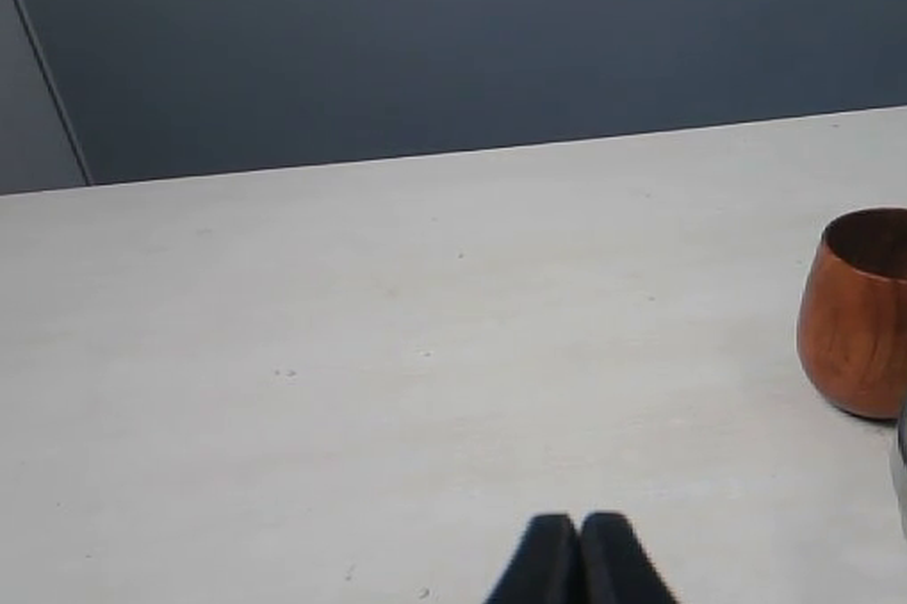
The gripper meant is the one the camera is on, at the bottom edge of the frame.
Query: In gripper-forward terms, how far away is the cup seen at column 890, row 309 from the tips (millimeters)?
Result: Roughly 235 millimeters ahead of the tips.
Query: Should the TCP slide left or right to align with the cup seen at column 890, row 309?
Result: From what I can see, right.
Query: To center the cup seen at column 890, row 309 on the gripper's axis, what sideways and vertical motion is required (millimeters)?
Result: Move the gripper 127 millimeters right and 38 millimeters down.
